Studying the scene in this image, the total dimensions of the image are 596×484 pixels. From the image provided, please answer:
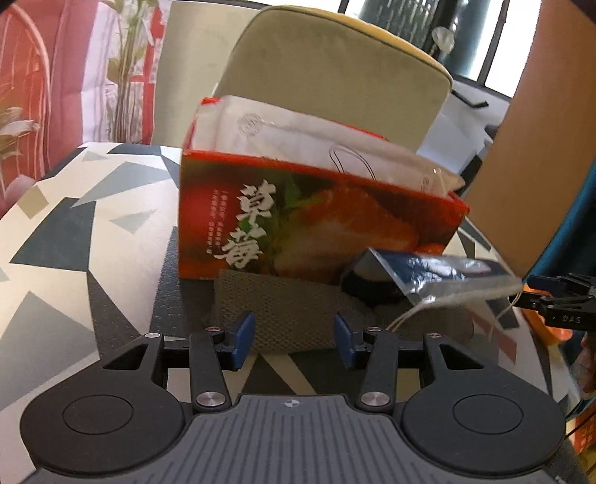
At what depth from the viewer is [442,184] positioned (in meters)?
0.273

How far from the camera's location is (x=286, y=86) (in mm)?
417

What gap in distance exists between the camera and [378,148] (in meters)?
0.240

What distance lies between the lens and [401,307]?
259mm

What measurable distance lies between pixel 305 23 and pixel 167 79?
1.333m

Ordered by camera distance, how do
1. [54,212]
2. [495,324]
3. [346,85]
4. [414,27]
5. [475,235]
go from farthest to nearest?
1. [414,27]
2. [475,235]
3. [346,85]
4. [495,324]
5. [54,212]

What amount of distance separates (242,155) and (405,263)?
14.2cm

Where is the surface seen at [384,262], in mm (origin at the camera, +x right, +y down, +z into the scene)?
(64, 7, 187)

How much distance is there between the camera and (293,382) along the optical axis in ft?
0.681

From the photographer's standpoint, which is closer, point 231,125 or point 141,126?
point 231,125

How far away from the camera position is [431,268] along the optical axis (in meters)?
0.196

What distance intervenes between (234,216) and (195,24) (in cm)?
155.1

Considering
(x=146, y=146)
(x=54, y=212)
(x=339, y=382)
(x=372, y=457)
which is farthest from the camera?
(x=146, y=146)

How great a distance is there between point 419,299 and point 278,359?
124 millimetres

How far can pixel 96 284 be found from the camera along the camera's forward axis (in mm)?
216

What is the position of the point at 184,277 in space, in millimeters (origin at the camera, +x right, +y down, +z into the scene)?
(-103, 25, 253)

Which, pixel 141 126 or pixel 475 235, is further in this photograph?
pixel 141 126

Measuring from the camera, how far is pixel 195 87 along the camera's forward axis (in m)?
1.323

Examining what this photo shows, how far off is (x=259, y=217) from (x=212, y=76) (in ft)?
4.962

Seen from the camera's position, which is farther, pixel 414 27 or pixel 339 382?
pixel 414 27

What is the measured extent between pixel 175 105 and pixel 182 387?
1639 millimetres

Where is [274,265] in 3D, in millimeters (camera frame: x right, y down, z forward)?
(-17, 13, 266)

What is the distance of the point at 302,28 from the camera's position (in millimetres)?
327
